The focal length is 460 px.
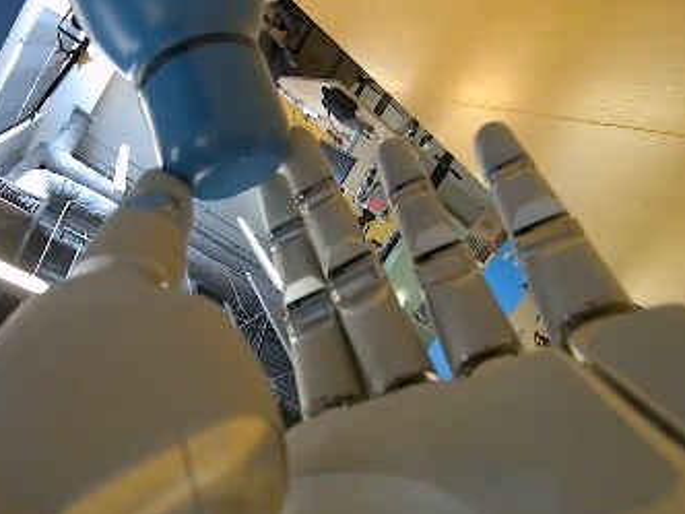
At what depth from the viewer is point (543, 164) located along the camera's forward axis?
89.1 centimetres

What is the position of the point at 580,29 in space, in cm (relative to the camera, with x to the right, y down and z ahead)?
(24.1, -21.6, 50.9)

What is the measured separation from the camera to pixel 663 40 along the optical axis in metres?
0.455

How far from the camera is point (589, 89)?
59.9 centimetres

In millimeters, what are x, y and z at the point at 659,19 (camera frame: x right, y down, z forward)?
(272, -190, 438)

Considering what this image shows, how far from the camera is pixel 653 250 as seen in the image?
914 mm

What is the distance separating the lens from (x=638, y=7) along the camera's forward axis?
440 mm

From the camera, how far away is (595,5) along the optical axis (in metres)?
0.468

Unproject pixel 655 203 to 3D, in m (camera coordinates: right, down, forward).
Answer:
(0.458, -0.073, 0.745)

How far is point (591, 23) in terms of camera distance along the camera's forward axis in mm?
494

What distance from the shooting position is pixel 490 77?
28.86 inches

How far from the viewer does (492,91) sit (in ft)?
2.539
